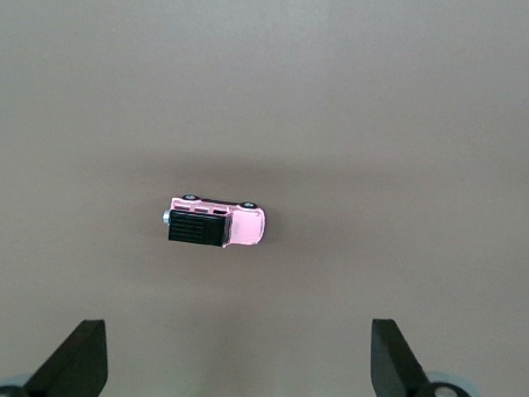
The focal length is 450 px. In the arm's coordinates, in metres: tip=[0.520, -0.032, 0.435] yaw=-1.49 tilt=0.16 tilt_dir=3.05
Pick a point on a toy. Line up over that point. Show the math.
Toy: pixel (216, 225)
Spot straight below the gripper: (269, 124)
Error right in the picture: about -0.067 m
Error up in the picture: about -0.118 m
Picture right, in the arm's axes = (cos(yaw), sin(yaw)) = (cos(-1.49), sin(-1.49)) = (0.081, -0.997)
Picture up, in the arm's axes = (-sin(yaw), cos(yaw)) = (0.997, 0.081)
Move = error right * picture right + error up * picture up = -0.067 * (0.081, -0.997) + (-0.118) * (0.997, 0.081) = (-0.123, 0.057) m
Target = tip + move = (0.520, -0.032) + (-0.123, 0.057) = (0.397, 0.025) m
Distance to move = sqrt((-0.123)^2 + 0.057^2) = 0.136 m
Lined up before moving (within 0.02 m)? 0.136 >= 0.02, so no
